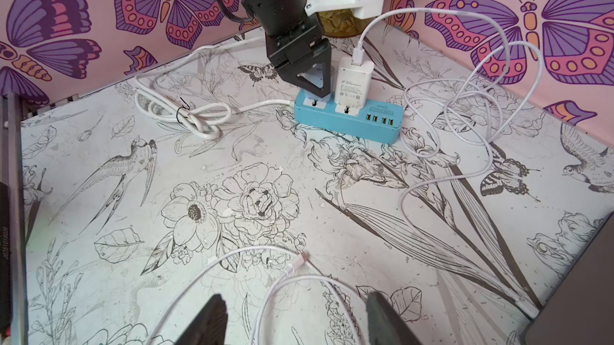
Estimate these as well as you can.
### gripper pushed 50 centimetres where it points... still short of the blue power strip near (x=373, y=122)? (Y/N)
N

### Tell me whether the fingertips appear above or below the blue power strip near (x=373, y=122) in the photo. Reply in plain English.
The fingertips appear below the blue power strip near (x=373, y=122) in the photo.

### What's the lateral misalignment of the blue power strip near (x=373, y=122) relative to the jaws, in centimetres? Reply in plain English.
The side-to-side move that centers the gripper on the blue power strip near (x=373, y=122) is 10.9 centimetres right.

